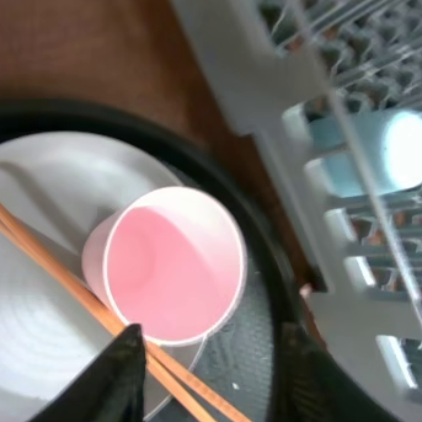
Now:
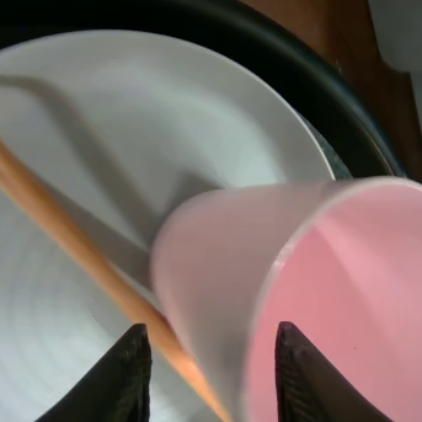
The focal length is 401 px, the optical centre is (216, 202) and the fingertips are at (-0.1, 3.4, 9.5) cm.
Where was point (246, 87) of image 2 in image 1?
[131, 155]
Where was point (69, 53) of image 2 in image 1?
[26, 147]
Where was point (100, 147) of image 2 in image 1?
[47, 196]
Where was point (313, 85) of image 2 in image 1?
[176, 150]
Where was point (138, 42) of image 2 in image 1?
[64, 137]
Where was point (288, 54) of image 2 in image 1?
[155, 135]
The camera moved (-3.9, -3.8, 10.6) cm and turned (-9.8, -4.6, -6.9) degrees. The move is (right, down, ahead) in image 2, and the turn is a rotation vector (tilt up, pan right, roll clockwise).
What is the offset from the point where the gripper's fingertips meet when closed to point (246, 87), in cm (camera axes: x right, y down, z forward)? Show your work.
Same point in image 1: (131, 155)
Lens distortion: small
Without the rotation = (131, 155) rotated by (9.8, 4.6, 6.9) degrees = (172, 76)
Shift in x = 172 - 246 = -74 px
Pixels from centre = 172 - 216 = -44 px
Depth = (focal length * move right - pixels from centre * move ahead) / shift = (401 * (-3.9) - (-44) * 10.6) / (-74) = (-1563.9 - (-466.4)) / (-74) = -1097.5 / (-74) = 14.8 cm
Right of the camera = (x - centre x) * depth / focal length = (246 - 216) * 14.8 / 401 = 1.1 cm
Down from the camera = (y - centre y) * depth / focal length = (87 - 202) * 14.8 / 401 = -4.2 cm
From the fingertips = (right, down, depth) - fingertips = (1.1, -4.2, 14.8) - (-0.1, 3.4, 9.5) = (1.2, -7.6, 5.3) cm
Between the fingers? no
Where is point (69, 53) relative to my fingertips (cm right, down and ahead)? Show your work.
Same point in image 1: (26, 147)
Lens distortion: small
Without the rotation = (26, 147) rotated by (9.8, 4.6, 6.9) degrees = (69, 57)
Shift in y = 57 - 53 = 4 px, too small to triangulate
Depth: about 12.4 cm
Right of the camera = (x - centre x) * depth / focal length = (69 - 216) * 12.4 / 401 = -4.5 cm
Down from the camera = (y - centre y) * depth / focal length = (53 - 202) * 12.4 / 401 = -4.6 cm
From the fingertips = (right, down, depth) - fingertips = (-4.5, -4.6, 12.4) - (-0.1, 3.4, 9.5) = (-4.4, -8.0, 2.9) cm
Between the fingers? no
